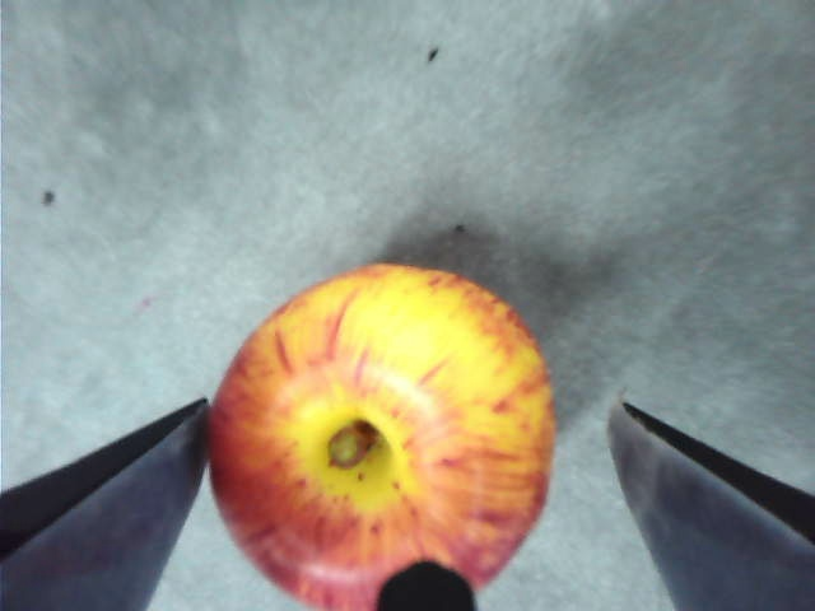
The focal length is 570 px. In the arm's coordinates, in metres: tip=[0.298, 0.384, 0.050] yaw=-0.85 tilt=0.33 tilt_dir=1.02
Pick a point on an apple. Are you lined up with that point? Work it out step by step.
Apple: pixel (383, 413)
Spot straight below the gripper: (417, 414)
Offset right in the picture ≈ -0.003 m
Offset up in the picture ≈ 0.009 m
Picture right, in the arm's axes = (cos(yaw), sin(yaw)) = (cos(-0.85), sin(-0.85)) = (0.660, -0.751)
Picture up, in the arm's axes = (-sin(yaw), cos(yaw)) = (0.751, 0.660)
Move = offset right · picture right + offset up · picture up = -0.003 · (0.660, -0.751) + 0.009 · (0.751, 0.660) = (0.005, 0.008) m
New position = tip + move = (0.298, 0.384) + (0.005, 0.008) = (0.303, 0.392) m
Distance to move = √(0.005² + 0.008²) = 0.009 m
Lined up (within 0.02 m)? 0.009 < 0.02, so yes
